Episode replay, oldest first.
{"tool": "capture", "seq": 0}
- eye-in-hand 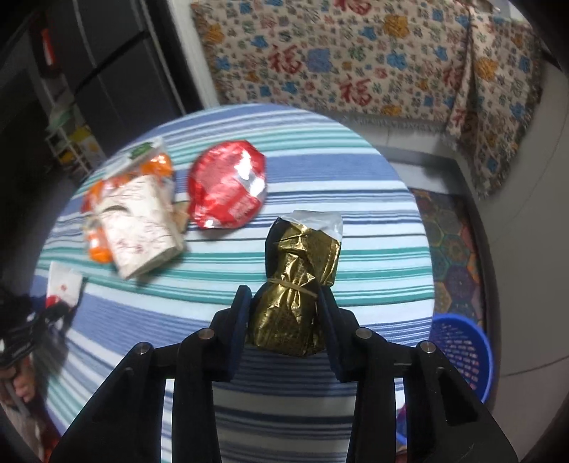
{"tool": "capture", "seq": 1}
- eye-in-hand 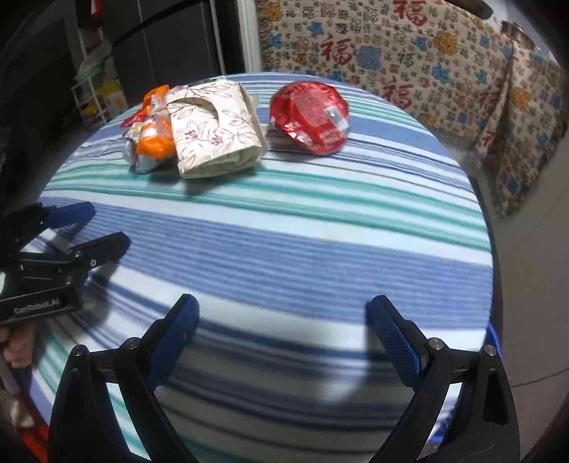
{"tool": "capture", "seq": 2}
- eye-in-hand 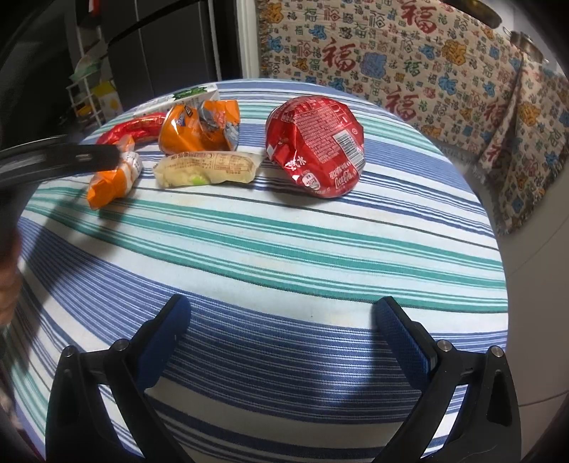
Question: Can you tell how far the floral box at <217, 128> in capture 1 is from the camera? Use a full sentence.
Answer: The distance between the lens and the floral box at <217, 128> in capture 1 is 14.0 centimetres.

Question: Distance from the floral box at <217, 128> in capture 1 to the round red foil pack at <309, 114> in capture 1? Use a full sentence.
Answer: As the crow flies, the round red foil pack at <309, 114> in capture 1 to the floral box at <217, 128> in capture 1 is 8.3 centimetres.

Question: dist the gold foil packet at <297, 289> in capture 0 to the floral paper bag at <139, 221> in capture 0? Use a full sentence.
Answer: As the crow flies, the gold foil packet at <297, 289> in capture 0 to the floral paper bag at <139, 221> in capture 0 is 14.4 centimetres.

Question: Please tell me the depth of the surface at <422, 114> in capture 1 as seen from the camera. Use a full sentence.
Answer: The camera sees the surface at <422, 114> in capture 1 at a depth of 60.6 centimetres.

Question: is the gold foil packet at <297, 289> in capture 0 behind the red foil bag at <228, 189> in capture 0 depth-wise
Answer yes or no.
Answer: no

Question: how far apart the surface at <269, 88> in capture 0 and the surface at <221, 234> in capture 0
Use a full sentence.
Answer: The 3D distance between the surface at <269, 88> in capture 0 and the surface at <221, 234> in capture 0 comes to 72.6 centimetres.

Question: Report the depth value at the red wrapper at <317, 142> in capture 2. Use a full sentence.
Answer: Looking through the camera, the red wrapper at <317, 142> in capture 2 is about 13.8 centimetres away.

